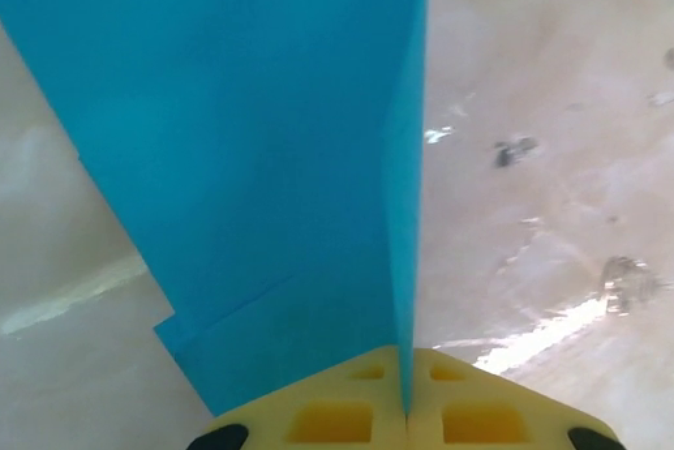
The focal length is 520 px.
move needed by the fingertips to reach the cyan-blue paper at column 214, row 25, gripper frame
[millimetres] -> left by 41 / up by 55 / forward by 41
